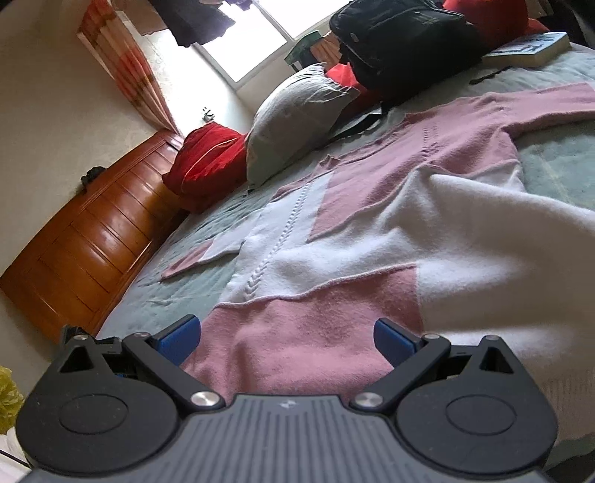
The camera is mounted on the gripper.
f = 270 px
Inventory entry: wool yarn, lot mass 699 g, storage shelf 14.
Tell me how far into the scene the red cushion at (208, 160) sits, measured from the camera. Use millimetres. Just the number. 1218
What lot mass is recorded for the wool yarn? The recorded lot mass is 699 g.
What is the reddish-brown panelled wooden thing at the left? A headboard
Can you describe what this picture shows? A black gripper with blue pads is held in front of a bed on which a garment is spread out, with cushions and a bag behind it.
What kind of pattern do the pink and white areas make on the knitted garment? They form large colour blocks.
